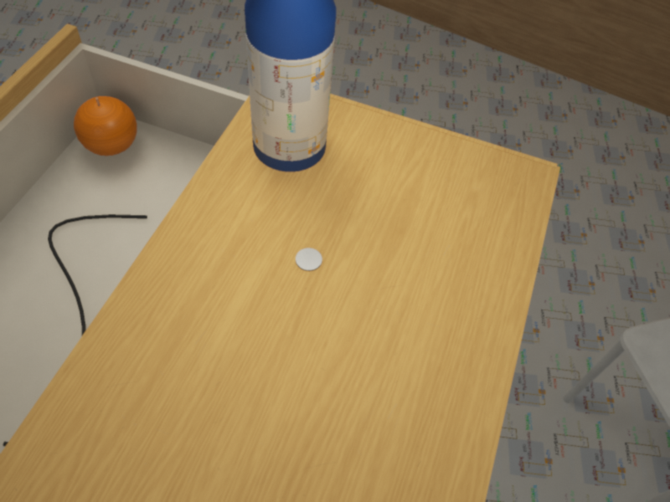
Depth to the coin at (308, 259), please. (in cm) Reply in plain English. In camera coordinates, the coin at (308, 259) has a depth of 50.8 centimeters.
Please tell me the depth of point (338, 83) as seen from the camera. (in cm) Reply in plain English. Point (338, 83) sits 288.3 centimeters from the camera.
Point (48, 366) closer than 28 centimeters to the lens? Nope.
